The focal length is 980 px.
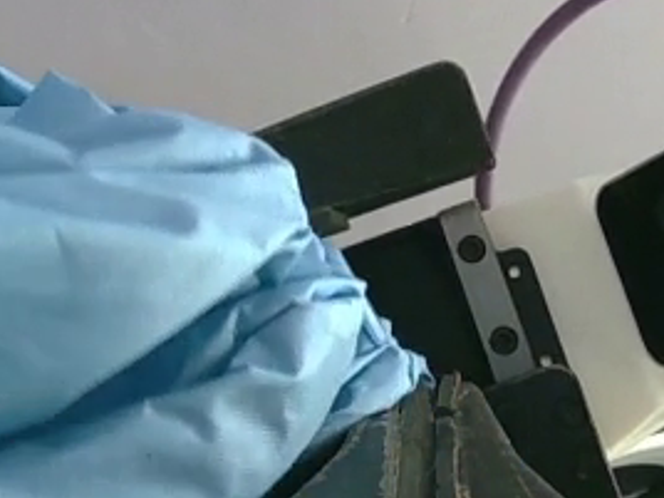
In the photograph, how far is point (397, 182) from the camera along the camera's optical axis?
0.19 meters

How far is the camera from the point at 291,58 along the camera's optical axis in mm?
739

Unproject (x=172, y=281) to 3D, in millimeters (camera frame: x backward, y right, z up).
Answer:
(-159, -25, -5)

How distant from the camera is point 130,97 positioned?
2.478ft

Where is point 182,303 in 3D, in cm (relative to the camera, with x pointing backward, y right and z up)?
(-16.0, -2.3, -0.9)

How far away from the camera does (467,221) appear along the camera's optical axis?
0.21 m

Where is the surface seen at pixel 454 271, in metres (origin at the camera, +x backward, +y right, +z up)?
(-0.211, 0.027, -0.005)

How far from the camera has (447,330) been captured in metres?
0.21

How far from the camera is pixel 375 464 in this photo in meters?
0.10

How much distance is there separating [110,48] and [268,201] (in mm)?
604

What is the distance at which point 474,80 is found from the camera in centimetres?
73.9

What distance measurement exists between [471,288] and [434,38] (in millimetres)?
548

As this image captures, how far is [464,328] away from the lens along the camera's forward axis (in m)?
0.21

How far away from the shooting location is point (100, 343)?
157 millimetres
